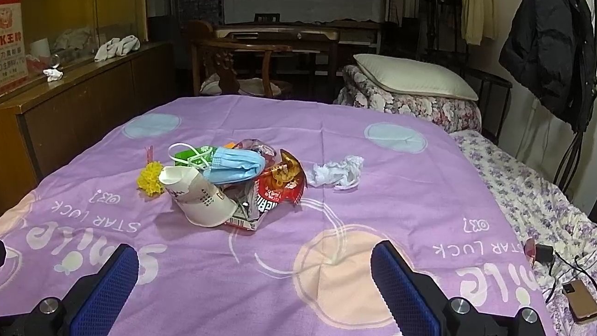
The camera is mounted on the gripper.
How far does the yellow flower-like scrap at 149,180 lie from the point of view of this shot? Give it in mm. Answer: 426
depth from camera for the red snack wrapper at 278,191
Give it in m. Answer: 0.371
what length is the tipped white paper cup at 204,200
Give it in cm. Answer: 10.5
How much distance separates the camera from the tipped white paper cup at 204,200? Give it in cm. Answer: 34.3
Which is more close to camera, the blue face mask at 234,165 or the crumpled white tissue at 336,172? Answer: blue face mask
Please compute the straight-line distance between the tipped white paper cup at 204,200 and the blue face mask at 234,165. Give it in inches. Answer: 2.2
